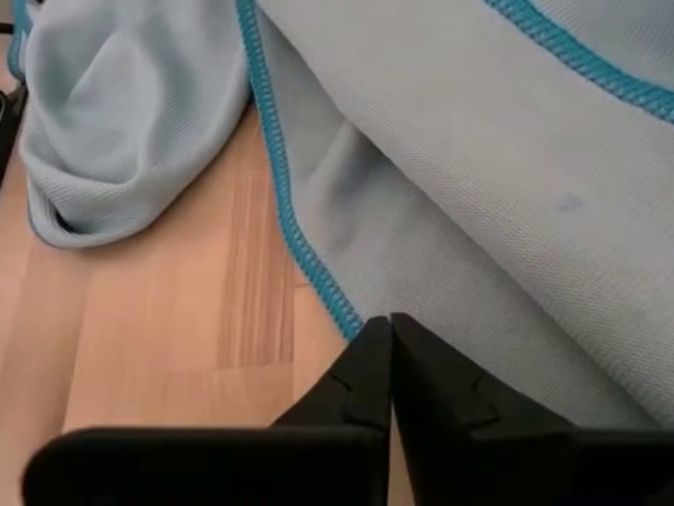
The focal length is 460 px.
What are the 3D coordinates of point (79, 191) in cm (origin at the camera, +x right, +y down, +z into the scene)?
(-8.8, -2.1, 15.6)

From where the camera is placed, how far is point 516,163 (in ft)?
0.33

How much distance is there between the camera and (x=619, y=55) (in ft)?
0.33

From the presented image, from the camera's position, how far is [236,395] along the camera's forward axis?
0.405 ft

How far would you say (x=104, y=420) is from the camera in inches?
5.36

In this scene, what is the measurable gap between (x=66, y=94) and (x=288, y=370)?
0.475 feet

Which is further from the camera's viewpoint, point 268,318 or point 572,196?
point 268,318

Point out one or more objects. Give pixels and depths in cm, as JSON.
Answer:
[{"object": "teal-stitched hem", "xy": [340, 312], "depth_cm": 11.9}]

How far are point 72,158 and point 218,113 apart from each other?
0.194 feet

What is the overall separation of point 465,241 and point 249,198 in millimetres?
73

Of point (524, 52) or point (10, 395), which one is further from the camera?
point (10, 395)

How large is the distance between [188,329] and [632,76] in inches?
5.20

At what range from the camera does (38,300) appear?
0.17m

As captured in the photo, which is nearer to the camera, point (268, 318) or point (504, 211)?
point (504, 211)

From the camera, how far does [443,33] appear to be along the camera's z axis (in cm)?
12.1

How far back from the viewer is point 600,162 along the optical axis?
0.10 m

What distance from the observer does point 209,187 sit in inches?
6.24

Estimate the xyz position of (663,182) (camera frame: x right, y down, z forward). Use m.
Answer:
(0.065, -0.014, 0.089)
